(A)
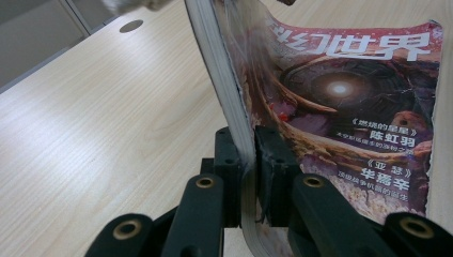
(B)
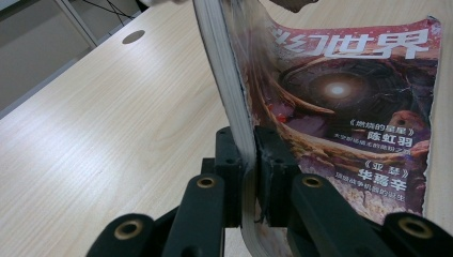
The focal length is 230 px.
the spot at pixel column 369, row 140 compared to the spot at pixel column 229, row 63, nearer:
spot at pixel column 229, row 63
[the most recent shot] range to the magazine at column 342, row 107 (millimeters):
190
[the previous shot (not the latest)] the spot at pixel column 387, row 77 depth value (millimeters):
198
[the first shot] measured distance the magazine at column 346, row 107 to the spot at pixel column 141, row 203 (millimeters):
180
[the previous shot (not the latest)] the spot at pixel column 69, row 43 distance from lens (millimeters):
1763
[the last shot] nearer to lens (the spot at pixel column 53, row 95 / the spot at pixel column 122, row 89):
spot at pixel column 122, row 89
